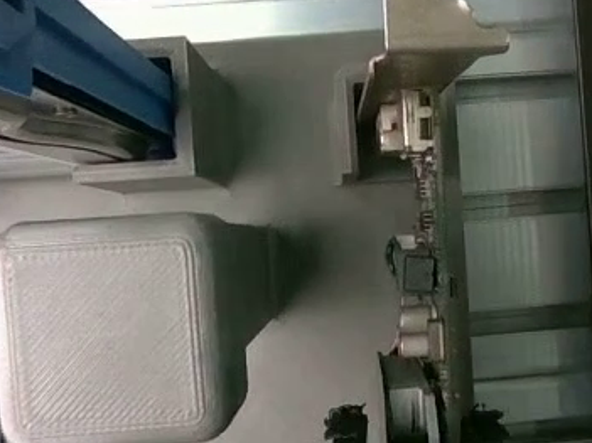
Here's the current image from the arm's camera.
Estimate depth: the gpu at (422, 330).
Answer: 0.147m
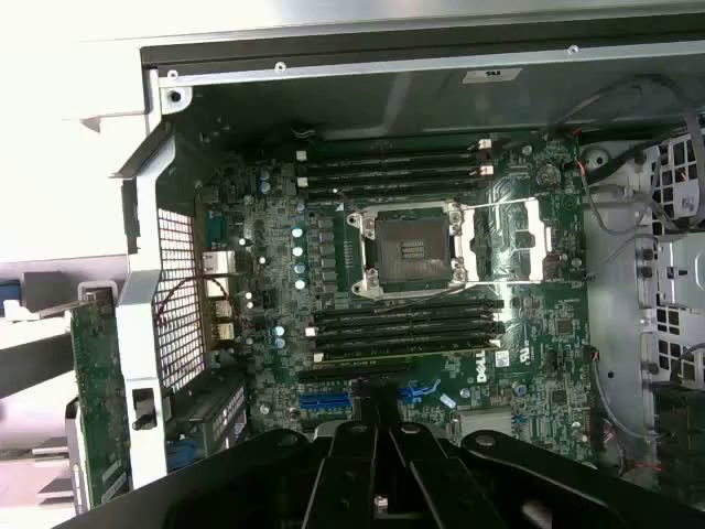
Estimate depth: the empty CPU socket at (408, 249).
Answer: 0.350m
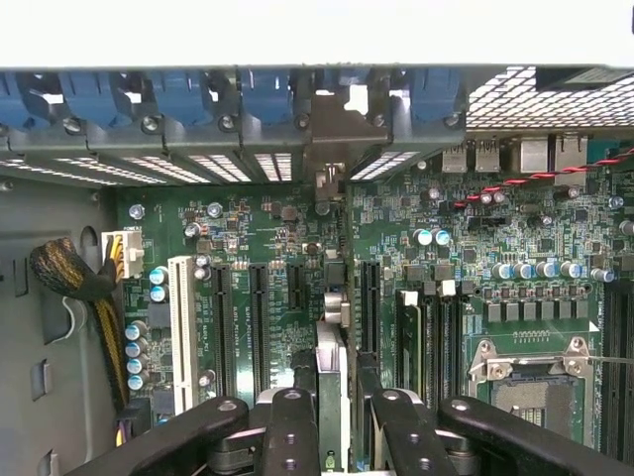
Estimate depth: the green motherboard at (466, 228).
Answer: 0.220m
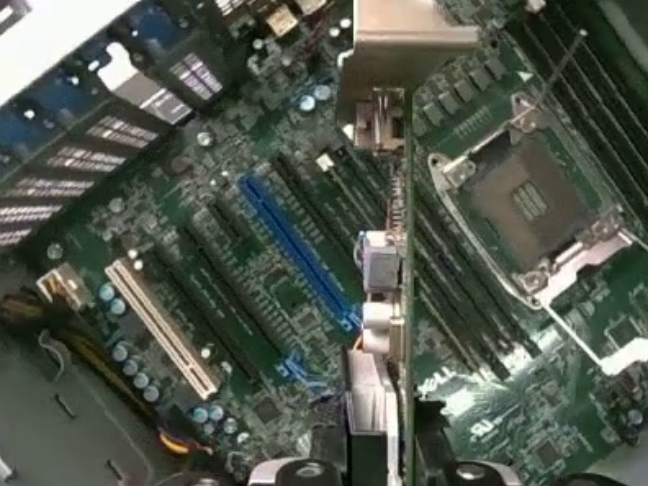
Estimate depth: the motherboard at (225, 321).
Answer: 0.350m
